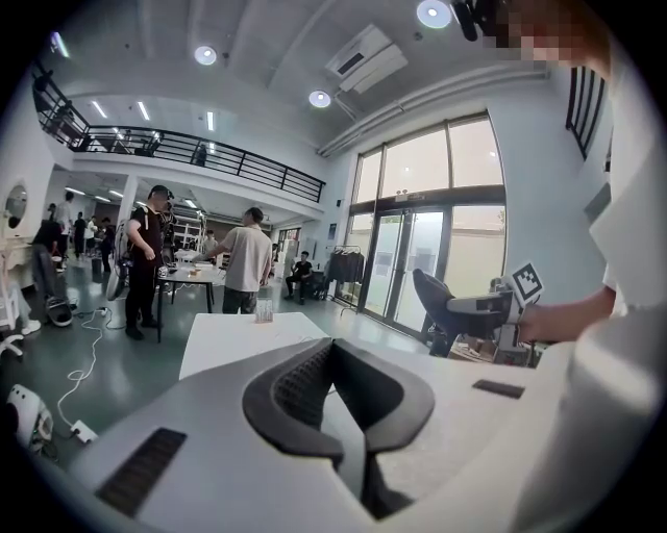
Which of these two is further from the camera: point (428,238), the table near (241,335)?
point (428,238)
Between point (304,173) and point (420,217), which is further from where the shot was taken?
point (304,173)
what's the real distance point (313,252) to the table near (241,335)
In m, please.
approximately 4.38 m
Which lies at a shorter distance from the camera: point (219,188) or point (313,252)?
point (219,188)
